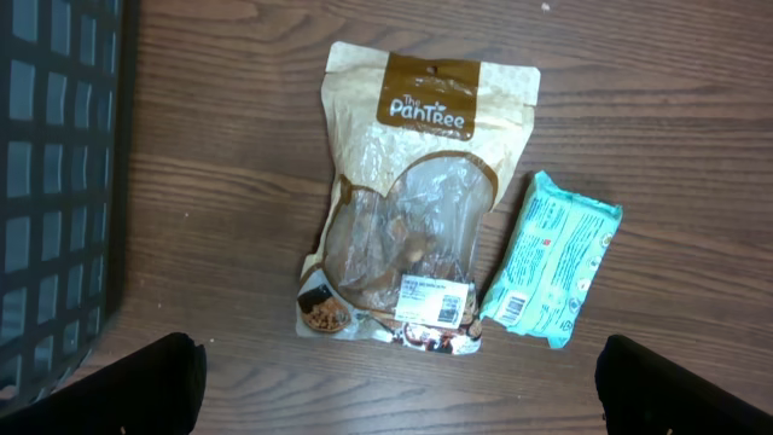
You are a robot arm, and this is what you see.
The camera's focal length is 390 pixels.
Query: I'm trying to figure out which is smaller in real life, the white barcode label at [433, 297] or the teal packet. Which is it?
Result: The white barcode label.
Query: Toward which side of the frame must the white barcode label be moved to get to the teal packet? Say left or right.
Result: Right.
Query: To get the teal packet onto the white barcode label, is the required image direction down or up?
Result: Down.
